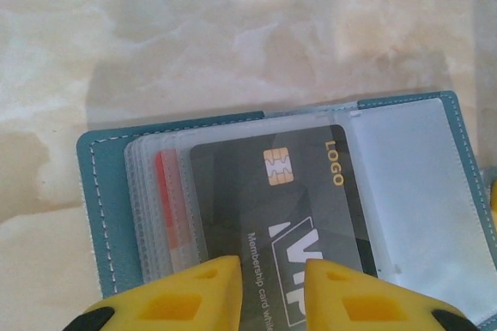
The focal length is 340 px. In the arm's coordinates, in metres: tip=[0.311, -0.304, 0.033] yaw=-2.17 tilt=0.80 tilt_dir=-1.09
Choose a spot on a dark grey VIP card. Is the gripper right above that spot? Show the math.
Dark grey VIP card: pixel (277, 194)
Spot straight below the gripper: (262, 272)
Error right in the image ≈ 0.004 m
Error up in the image ≈ 0.023 m
Image right, in the arm's axes = (cos(yaw), sin(yaw)) = (cos(-2.17), sin(-2.17)) = (-0.564, -0.826)
Image up, in the arm's axes = (-sin(yaw), cos(yaw)) = (0.826, -0.564)
Move = error right · image right + error up · image up = 0.004 · (-0.564, -0.826) + 0.023 · (0.826, -0.564) = (0.017, -0.016) m
New position = tip + move = (0.311, -0.304) + (0.017, -0.016) = (0.328, -0.320) m
Distance to move = √(0.017² + (-0.016)²) = 0.023 m
Lined up (within 0.02 m)? 0.023 ≥ 0.02, so no
